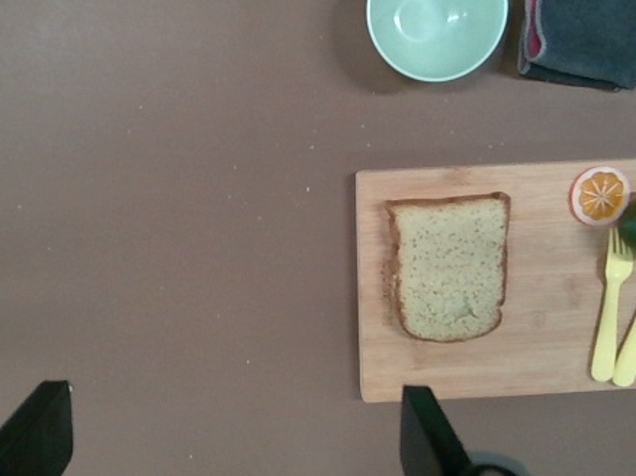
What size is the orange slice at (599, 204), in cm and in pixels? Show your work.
Actual span ~ 5.6 cm
Endpoints: (599, 167), (599, 225)
Span in the image = 225 - 167 = 58 px
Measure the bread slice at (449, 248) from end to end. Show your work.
Actual span ~ 14.0 cm
Endpoints: (447, 199), (455, 339)
Span in the image = sqrt((455 - 447)**2 + (339 - 199)**2) = 140 px
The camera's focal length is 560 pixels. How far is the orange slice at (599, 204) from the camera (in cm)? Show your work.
Depth = focal length * actual span / span in the image = 560 * 5.6 / 58 = 54.1 cm
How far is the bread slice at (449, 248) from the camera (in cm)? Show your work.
Depth = focal length * actual span / span in the image = 560 * 14.0 / 140 = 56.0 cm
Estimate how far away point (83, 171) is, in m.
0.547
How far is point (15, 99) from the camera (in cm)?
53.7
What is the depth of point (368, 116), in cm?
54.0
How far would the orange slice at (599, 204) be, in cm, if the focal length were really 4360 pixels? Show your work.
Depth = focal length * actual span / span in the image = 4360 * 5.6 / 58 = 421.0 cm
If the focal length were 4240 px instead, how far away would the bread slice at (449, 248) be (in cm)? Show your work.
Depth = focal length * actual span / span in the image = 4240 * 14.0 / 140 = 424.0 cm
